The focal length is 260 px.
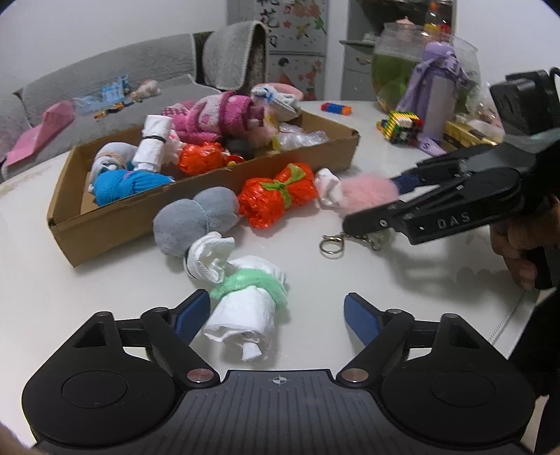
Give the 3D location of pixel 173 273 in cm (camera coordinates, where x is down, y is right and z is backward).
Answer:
(2.5, -7.8, -18.1)

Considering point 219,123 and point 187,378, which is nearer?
point 187,378

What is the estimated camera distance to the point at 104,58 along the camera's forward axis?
1.008 m

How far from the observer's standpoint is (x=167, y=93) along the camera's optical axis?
1.098 metres

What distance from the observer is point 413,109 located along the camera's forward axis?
1.330 feet

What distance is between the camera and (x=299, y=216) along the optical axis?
23.6cm

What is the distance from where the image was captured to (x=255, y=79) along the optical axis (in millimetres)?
1076

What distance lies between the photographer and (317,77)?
4.634ft

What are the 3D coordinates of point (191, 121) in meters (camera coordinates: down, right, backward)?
(-0.140, -0.106, -0.278)

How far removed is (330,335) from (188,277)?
10.5cm

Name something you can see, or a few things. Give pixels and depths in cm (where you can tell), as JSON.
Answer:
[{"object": "purple bottle", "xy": [437, 101], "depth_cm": 35.1}, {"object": "black band", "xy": [186, 255]}, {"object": "grey sock ball", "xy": [191, 217], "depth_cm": 17.2}, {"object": "green band", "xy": [250, 280]}, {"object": "cardboard box", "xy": [140, 217], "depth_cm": 18.3}, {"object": "fish bowl", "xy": [396, 70], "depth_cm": 47.8}]

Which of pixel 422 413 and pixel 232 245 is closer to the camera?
pixel 422 413

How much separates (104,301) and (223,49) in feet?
4.032

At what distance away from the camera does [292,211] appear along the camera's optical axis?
0.789ft

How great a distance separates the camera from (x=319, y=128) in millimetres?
323

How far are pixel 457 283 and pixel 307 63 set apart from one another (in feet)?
5.189

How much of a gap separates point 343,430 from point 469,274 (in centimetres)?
20.9

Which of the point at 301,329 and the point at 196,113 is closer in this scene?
the point at 301,329
